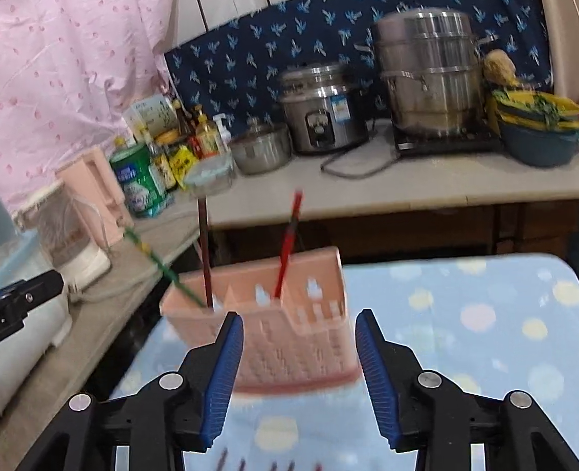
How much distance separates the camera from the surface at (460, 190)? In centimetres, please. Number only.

55.7

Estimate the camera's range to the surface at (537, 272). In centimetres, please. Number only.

35.9

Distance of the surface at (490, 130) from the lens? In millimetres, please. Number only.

672

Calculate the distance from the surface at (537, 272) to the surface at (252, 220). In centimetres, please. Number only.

55.7

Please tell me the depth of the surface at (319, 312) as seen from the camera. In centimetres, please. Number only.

34.7

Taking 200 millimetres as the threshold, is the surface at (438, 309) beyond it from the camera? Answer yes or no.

yes

